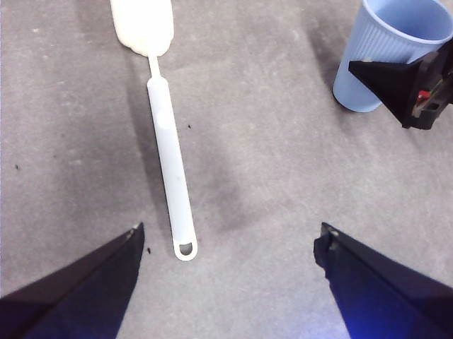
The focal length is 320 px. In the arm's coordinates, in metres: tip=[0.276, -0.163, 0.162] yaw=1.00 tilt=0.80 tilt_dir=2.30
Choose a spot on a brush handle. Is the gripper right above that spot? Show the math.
Brush handle: at (182, 231)
Spot straight below the gripper: (183, 271)
Gap right in the picture ≈ -0.004 m
Gap up in the picture ≈ 0.031 m
Picture right, in the arm's axes = (cos(yaw), sin(yaw)) = (cos(1.00), sin(1.00)) = (0.540, 0.841)
Picture up, in the arm's axes = (-sin(yaw), cos(yaw)) = (-0.841, 0.540)
Move = gap right × picture right + gap up × picture up = -0.004 × (0.540, 0.841) + 0.031 × (-0.841, 0.540) = (-0.028, 0.013) m
New position = tip + move = (0.276, -0.163) + (-0.028, 0.013) = (0.248, -0.150) m
Length of the move = √((-0.028)² + 0.013²) = 0.031 m
Lined up (within 0.02 m)? 0.031 ≥ 0.02, so no
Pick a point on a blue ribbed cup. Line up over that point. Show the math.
Blue ribbed cup: at (393, 31)
Spot straight below the gripper: (183, 271)
Gap right in the picture ≈ 0.149 m
Gap up in the picture ≈ 0.184 m
Picture right, in the arm's axes = (cos(yaw), sin(yaw)) = (cos(1.00), sin(1.00)) = (0.540, 0.841)
Picture up, in the arm's axes = (-sin(yaw), cos(yaw)) = (-0.841, 0.540)
Move = gap right × picture right + gap up × picture up = 0.149 × (0.540, 0.841) + 0.184 × (-0.841, 0.540) = (-0.074, 0.225) m
New position = tip + move = (0.276, -0.163) + (-0.074, 0.225) = (0.202, 0.062) m
Length of the move = √((-0.074)² + 0.225²) = 0.237 m
Already lined up (within 0.02 m)? 0.237 ≥ 0.02, so no
